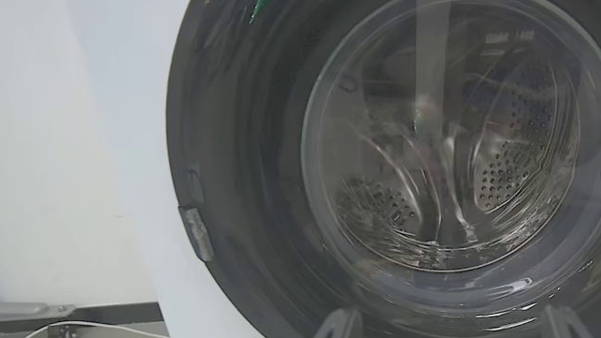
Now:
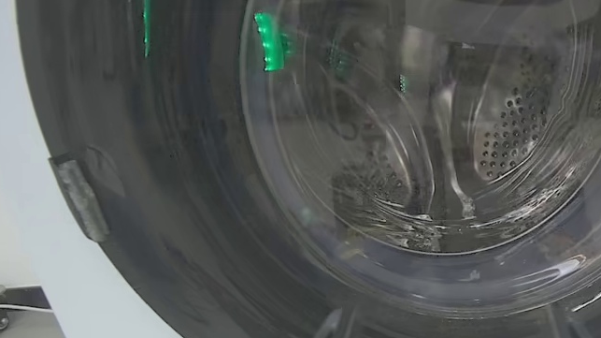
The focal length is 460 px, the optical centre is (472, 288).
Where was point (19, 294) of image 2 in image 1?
[85, 313]
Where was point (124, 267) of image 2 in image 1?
[222, 278]
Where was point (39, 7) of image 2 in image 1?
[183, 115]
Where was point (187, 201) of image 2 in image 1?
[264, 233]
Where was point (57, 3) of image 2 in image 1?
[194, 112]
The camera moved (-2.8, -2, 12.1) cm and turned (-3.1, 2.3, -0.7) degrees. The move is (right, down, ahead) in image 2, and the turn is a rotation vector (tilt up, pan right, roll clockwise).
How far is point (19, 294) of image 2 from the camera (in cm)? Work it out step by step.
In image 1: (85, 313)
Lens distortion: too large to triangulate
Depth by eye ≈ 87.5 cm
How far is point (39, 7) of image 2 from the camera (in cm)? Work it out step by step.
In image 1: (183, 115)
Lens distortion: too large to triangulate
Depth by eye ≈ 19.5 cm
